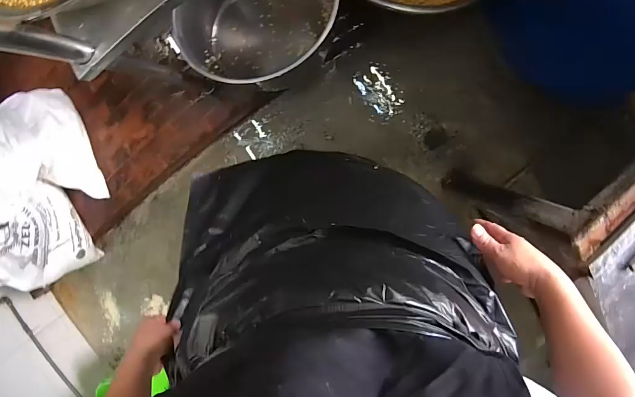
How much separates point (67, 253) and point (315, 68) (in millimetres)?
1145

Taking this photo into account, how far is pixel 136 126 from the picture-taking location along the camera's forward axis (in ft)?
3.92

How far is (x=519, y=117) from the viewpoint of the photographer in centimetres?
126.7

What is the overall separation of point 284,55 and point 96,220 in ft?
3.00

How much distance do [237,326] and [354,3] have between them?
4.238 ft

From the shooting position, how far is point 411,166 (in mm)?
1314

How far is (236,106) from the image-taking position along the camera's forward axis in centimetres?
123.0

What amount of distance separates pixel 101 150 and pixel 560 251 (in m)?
1.43

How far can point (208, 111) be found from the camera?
1209mm

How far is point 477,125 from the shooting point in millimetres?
1302

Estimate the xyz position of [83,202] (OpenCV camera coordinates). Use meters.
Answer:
(-0.890, 0.011, 1.245)

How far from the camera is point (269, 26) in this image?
1127 mm

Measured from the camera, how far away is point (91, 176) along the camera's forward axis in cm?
120.5

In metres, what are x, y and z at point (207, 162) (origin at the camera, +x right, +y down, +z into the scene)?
(-0.404, -0.134, 1.355)

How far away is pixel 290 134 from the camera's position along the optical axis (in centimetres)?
132.3

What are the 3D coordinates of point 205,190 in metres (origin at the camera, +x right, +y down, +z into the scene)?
(-0.273, -0.020, 0.901)

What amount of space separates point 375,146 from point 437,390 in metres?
1.18
